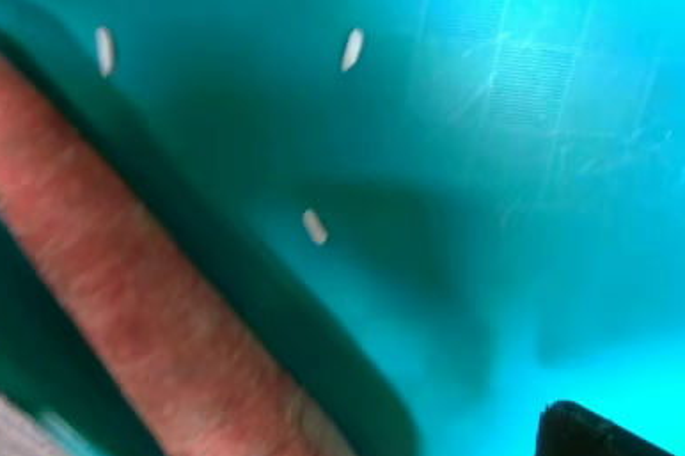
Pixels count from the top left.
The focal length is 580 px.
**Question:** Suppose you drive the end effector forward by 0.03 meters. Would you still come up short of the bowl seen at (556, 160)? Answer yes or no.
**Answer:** No.

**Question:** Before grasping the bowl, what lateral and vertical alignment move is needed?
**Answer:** The gripper is lined up with the bowl once it moves 0.049 meters right and 0.039 meters up.

